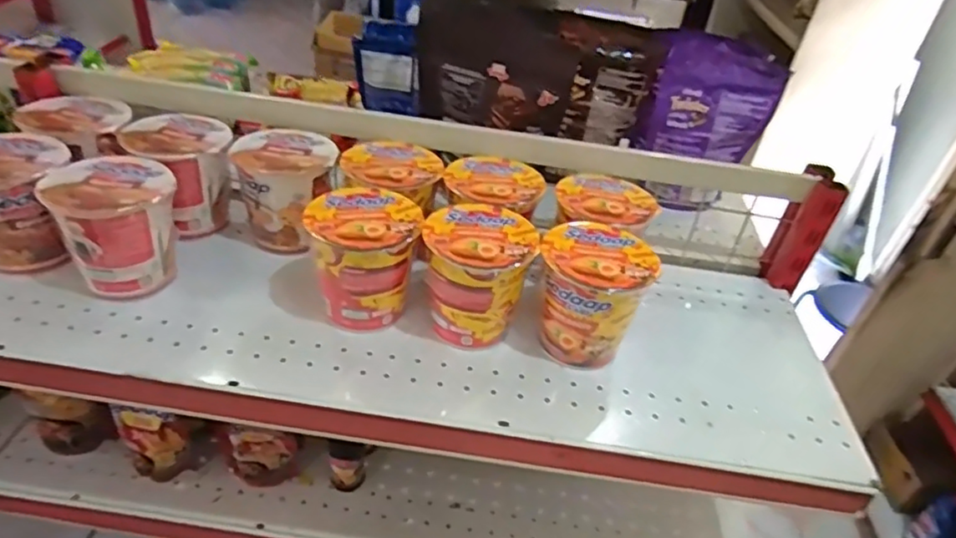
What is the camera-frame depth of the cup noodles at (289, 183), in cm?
71.3
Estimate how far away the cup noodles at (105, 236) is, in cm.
61.4
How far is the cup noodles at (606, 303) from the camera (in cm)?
61.3
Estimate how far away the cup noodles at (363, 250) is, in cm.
62.0
